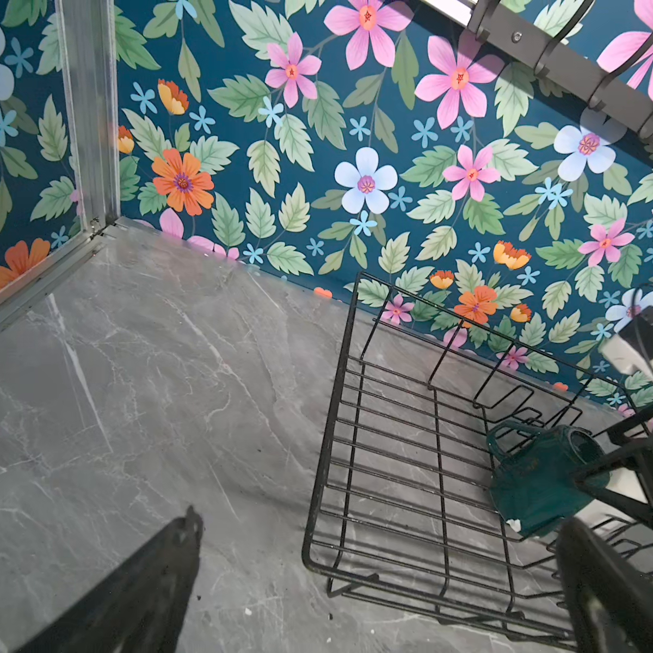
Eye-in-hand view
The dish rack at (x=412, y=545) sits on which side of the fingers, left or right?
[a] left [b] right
[b]
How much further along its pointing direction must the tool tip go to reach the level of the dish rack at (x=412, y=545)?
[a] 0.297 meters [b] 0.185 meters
[b]
